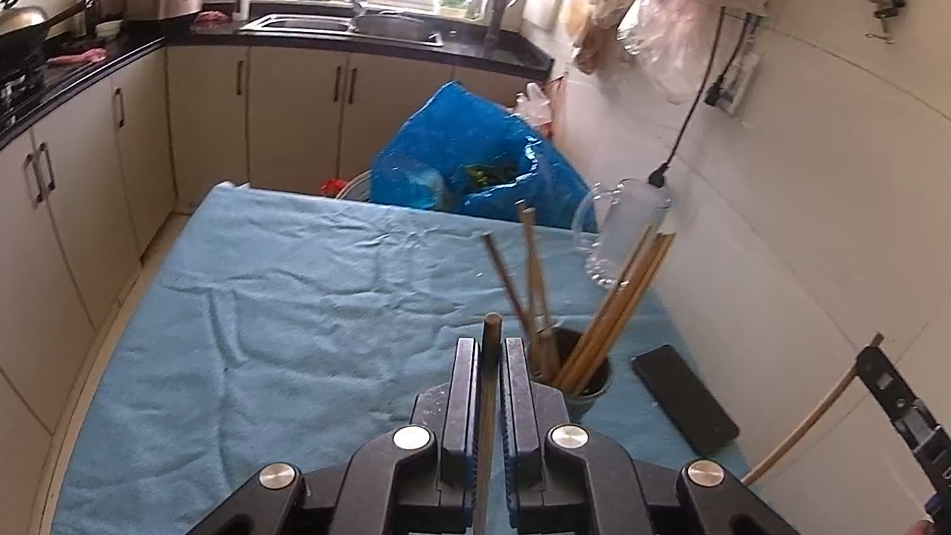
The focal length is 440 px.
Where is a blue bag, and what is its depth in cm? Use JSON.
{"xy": [466, 165], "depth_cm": 94.8}
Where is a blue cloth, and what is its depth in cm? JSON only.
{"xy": [296, 332], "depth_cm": 42.5}
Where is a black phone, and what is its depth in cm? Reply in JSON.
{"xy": [683, 399], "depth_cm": 46.7}
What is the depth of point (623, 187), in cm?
59.7
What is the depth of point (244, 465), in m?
0.289
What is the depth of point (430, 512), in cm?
6.6
